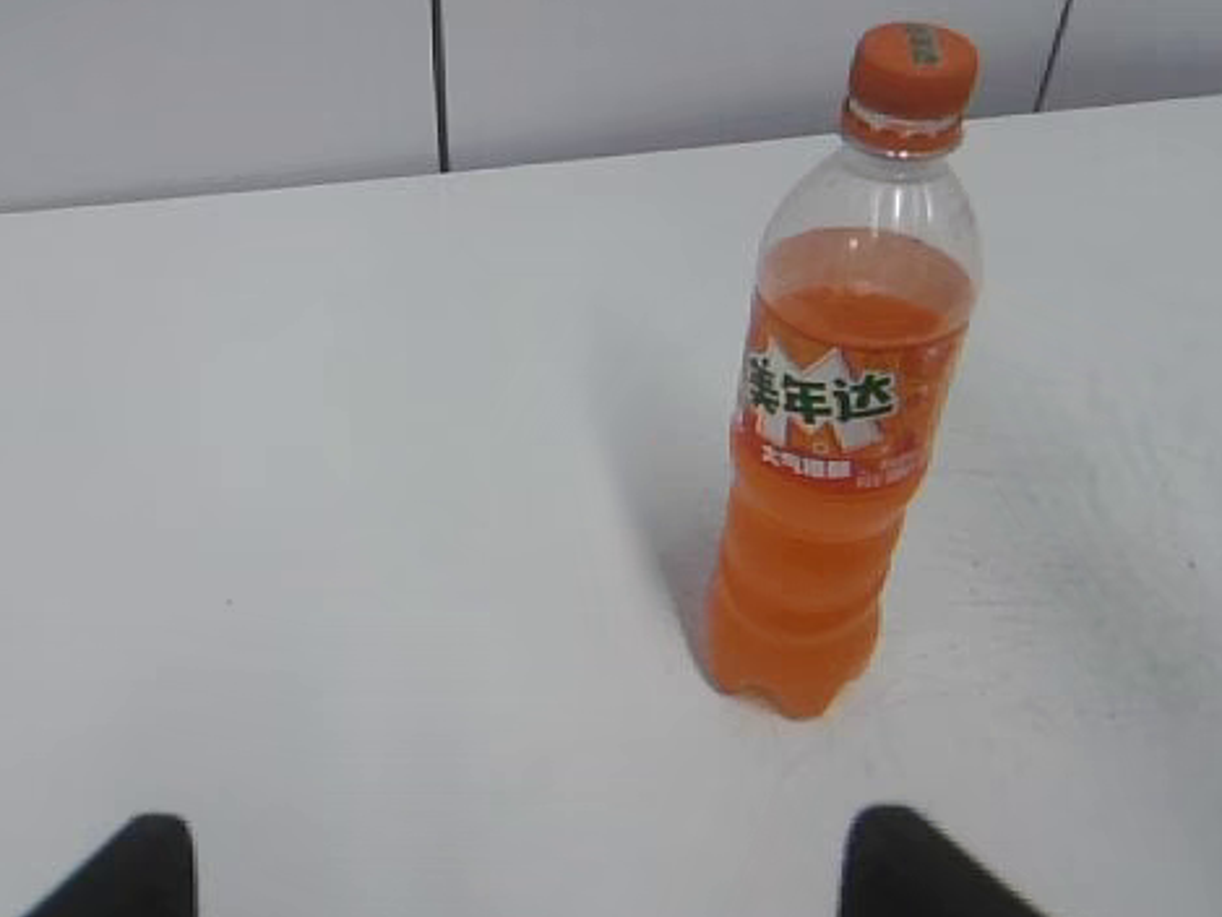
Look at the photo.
If I'm looking through this camera, how far away is the cap near (913, 69)?

Roughly 32 cm

Could you tell me the width of the cap near (913, 69)?

Roughly 3 cm

